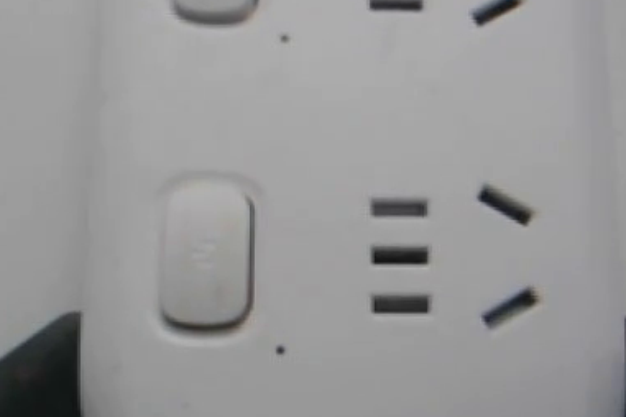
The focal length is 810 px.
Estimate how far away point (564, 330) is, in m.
0.095
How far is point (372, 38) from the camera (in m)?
0.102
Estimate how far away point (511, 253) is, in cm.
9.6
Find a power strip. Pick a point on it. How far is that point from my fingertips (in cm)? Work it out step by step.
Where the fingertips would meet: at (356, 410), depth ≈ 12.0 cm
Power strip: at (354, 306), depth ≈ 9.3 cm
Ahead = object depth - fingertip depth = 9.3 - 12.0 = -2.7 cm
Right of the fingertips ≈ -0.1 cm
Down from the fingertips ≈ -1.9 cm
Straight-line distance = sqrt(ahead^2 + right^2 + down^2) = sqrt((-2.7)^2 + (-0.1)^2 + (-1.9)^2) = 3.3 cm
